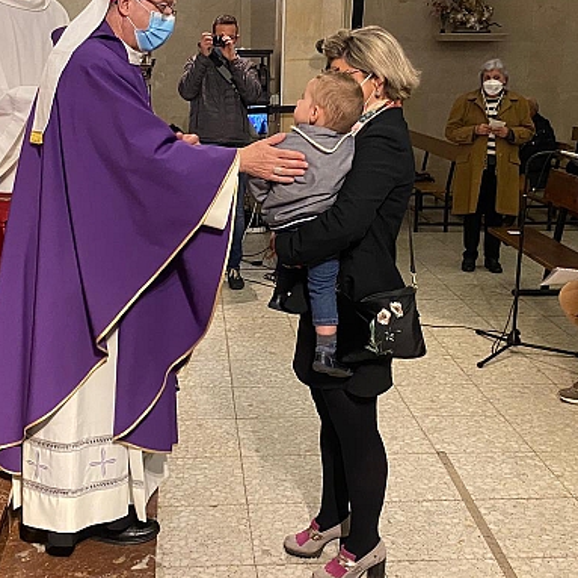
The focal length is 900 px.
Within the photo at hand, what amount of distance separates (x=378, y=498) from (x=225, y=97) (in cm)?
416

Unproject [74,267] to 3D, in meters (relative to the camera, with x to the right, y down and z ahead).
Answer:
(-0.57, -0.06, 2.35)

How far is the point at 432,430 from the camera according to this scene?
159 inches

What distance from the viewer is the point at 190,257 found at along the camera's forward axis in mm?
2422

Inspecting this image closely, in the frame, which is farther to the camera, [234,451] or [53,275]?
[234,451]

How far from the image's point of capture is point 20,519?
109 inches

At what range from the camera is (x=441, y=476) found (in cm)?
360

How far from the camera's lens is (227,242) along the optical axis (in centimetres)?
237

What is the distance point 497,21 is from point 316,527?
8467 millimetres

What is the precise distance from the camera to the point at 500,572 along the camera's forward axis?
295 centimetres

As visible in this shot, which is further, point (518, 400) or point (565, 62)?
point (565, 62)

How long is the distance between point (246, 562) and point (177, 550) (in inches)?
9.5

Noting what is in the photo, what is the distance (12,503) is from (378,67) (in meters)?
1.67

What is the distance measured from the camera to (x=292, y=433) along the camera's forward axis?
3.93m

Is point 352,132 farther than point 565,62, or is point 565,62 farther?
point 565,62

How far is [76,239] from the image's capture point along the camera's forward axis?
230 centimetres

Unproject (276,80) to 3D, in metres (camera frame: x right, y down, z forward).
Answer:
(-0.10, -1.70, 7.23)

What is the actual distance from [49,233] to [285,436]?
73.5 inches

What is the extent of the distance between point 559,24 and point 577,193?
221 inches

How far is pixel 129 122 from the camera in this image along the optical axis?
2.24 metres

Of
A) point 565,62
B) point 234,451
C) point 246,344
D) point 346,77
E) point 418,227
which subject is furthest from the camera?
point 565,62

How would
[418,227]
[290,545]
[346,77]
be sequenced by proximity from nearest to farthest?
1. [346,77]
2. [290,545]
3. [418,227]

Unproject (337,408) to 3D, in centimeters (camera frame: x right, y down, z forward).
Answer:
(14, 34, 258)
